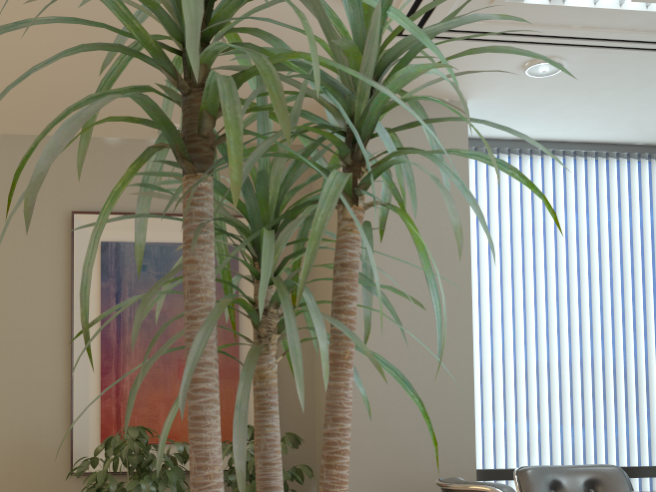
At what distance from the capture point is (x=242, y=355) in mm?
5895

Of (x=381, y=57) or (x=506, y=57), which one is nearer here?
(x=381, y=57)

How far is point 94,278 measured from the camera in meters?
5.81

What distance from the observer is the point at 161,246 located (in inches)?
233

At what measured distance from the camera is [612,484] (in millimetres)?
4440

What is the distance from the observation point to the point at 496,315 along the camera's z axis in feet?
20.1

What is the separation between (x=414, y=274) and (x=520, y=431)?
1.54 meters

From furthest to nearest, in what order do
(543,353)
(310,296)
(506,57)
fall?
(543,353)
(506,57)
(310,296)

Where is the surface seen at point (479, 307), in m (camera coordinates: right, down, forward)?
(1.05, 0.43, 6.18)

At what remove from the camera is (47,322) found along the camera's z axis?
5.71 metres

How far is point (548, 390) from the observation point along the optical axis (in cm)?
615

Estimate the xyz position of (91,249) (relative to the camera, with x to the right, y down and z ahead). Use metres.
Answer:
(-0.36, 0.01, 1.33)

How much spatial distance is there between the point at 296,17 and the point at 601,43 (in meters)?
1.60

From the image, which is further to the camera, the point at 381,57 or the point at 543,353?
the point at 543,353

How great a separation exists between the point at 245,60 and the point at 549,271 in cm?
505

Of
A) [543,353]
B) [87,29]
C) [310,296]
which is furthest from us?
[543,353]

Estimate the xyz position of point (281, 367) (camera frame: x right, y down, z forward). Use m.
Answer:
(-0.32, 0.83, 5.95)

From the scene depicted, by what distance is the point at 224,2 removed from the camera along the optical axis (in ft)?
4.59

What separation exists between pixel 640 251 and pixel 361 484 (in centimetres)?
284

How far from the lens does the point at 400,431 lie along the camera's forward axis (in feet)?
16.6

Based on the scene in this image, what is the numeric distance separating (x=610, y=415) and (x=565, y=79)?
2367 millimetres

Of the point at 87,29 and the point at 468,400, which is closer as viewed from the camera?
the point at 87,29

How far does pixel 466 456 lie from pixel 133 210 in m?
2.74
